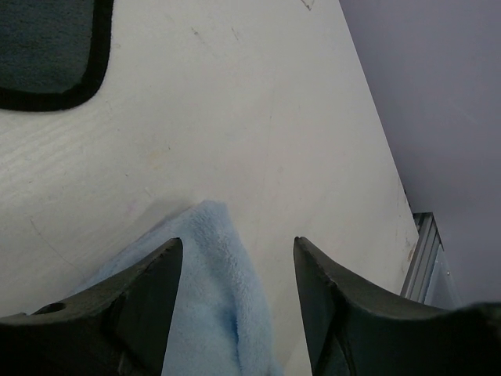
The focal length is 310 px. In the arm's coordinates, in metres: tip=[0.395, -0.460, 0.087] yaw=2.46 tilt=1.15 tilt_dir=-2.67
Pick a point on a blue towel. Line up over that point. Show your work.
Blue towel: pixel (220, 334)
Where the gripper would land: (166, 238)
Error right in the picture: about 0.039 m
Error up in the picture: about -0.065 m
Picture right, in the arm's axes = (cos(yaw), sin(yaw)) = (cos(2.46), sin(2.46)) = (-0.777, 0.630)
Picture up, in the arm's axes = (-sin(yaw), cos(yaw)) = (-0.630, -0.777)
Move = error right * picture right + error up * picture up = 0.039 * (-0.777, 0.630) + (-0.065) * (-0.630, -0.777) = (0.011, 0.075) m
Target = tip + move = (0.395, -0.460) + (0.011, 0.075) = (0.406, -0.385) m
Distance to move = sqrt(0.011^2 + 0.075^2) = 0.076 m
Lined up before moving (within 0.02 m)? 0.076 >= 0.02, so no
